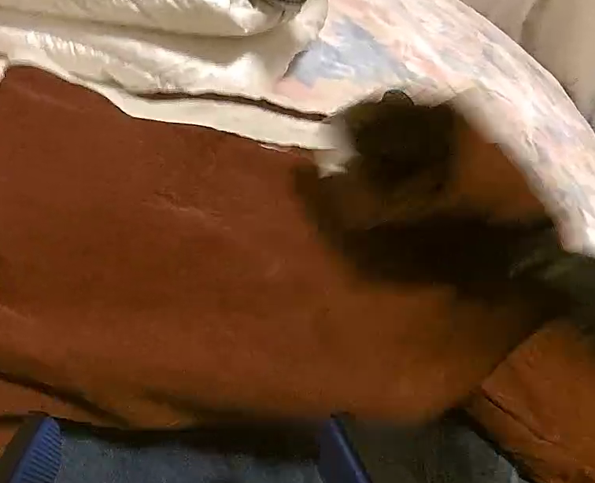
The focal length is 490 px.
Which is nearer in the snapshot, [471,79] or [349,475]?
[349,475]

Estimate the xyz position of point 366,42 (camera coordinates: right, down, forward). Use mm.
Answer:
(100, -262, 600)

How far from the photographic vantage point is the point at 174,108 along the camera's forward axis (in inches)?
12.96

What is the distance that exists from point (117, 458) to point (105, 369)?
0.036m

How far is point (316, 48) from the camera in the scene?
512 mm

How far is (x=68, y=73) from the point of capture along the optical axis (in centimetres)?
31.3

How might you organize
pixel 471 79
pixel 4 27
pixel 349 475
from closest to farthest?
pixel 349 475 < pixel 4 27 < pixel 471 79

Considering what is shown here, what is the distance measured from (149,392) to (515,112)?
0.770m

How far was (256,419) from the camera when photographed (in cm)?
19.1

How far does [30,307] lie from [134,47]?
0.704ft

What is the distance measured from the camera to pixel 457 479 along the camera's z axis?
9.49 inches

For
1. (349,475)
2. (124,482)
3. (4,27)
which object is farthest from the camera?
(4,27)

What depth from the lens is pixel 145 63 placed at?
1.043ft

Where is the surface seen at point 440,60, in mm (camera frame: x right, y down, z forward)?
(236, -285, 709)

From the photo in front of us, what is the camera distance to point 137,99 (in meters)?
0.322

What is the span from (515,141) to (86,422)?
665mm

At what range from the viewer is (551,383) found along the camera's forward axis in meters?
0.316

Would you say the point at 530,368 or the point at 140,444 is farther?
the point at 530,368

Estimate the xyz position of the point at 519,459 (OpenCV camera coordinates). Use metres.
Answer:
(0.152, 0.133, 0.269)

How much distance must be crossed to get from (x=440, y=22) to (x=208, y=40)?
740 millimetres

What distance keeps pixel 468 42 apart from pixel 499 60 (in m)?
0.099

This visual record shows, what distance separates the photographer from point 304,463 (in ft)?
0.641
